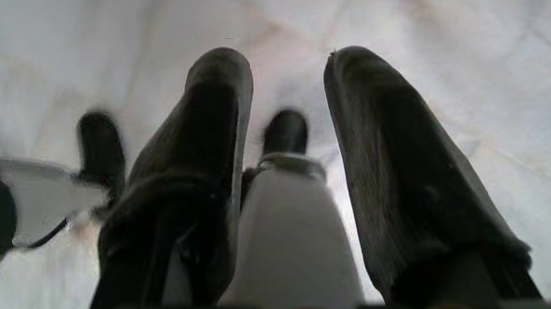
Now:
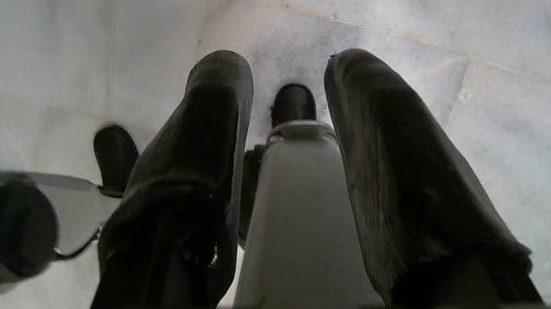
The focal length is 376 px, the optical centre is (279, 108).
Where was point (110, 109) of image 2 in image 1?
[127, 106]
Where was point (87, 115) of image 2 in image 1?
[103, 105]
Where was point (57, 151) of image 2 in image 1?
[62, 133]
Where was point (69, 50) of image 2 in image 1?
[103, 38]
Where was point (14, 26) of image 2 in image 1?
[56, 2]
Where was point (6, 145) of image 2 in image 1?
[13, 115]
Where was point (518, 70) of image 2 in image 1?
[522, 161]
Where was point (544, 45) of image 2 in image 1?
out of view
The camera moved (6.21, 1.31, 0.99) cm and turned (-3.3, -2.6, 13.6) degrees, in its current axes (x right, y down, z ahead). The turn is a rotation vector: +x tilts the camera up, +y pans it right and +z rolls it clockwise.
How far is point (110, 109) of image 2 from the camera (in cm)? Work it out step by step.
Match in image 1: (127, 106)
Lens distortion: small
With the camera's turn undone = (127, 106) rotated by (3.3, 2.6, -13.6) degrees = (148, 118)
Parallax in x = 148 - 110 = 38 px
Pixels from centre = 148 - 279 = -131 px
Depth = (focal length × move right - pixels from centre × move ahead) / parallax = (376 × 6.21 - (-131) × 0.99) / 38 = (2334.96 - (-129.69)) / 38 = 2464.65 / 38 = 64.9 cm
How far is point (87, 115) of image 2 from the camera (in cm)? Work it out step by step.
Match in image 1: (103, 105)
Lens distortion: small
With the camera's turn undone = (103, 105) rotated by (3.3, 2.6, -13.6) degrees = (125, 122)
Parallax in x = 125 - 87 = 38 px
Pixels from centre = 125 - 279 = -154 px
Depth = (focal length × move right - pixels from centre × move ahead) / parallax = (376 × 6.21 - (-154) × 0.99) / 38 = (2334.96 - (-152.46)) / 38 = 2487.42 / 38 = 65.5 cm
